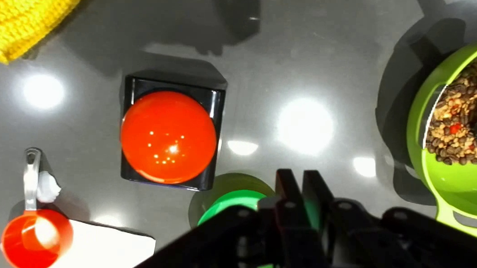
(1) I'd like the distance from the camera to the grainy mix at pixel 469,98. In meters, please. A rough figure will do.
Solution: 0.36 m
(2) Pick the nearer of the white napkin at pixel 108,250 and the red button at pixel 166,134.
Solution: the red button
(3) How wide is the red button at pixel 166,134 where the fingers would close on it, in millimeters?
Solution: 87 mm
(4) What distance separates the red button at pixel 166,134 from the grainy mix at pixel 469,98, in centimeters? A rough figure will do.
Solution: 33 cm
